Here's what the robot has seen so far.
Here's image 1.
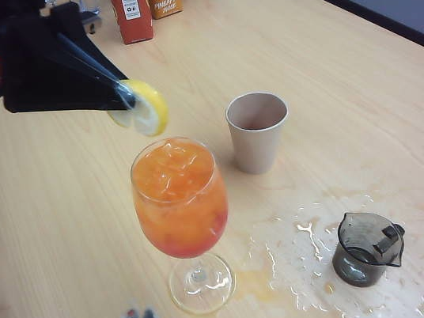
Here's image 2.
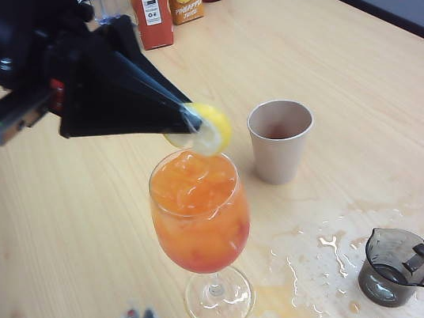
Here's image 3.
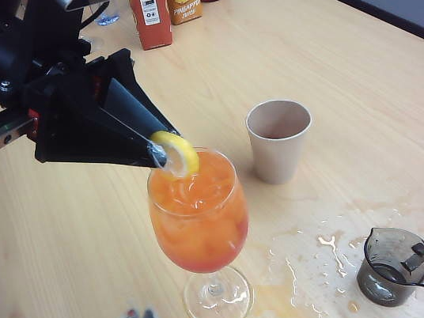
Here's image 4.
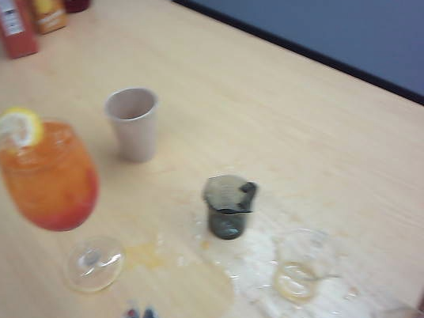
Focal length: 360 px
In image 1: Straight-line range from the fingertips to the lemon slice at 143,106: 6.5 inches.
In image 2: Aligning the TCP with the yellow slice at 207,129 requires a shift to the right.
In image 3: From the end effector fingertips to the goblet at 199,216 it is 5.7 inches.
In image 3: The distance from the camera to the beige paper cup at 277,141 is 16.4 inches.
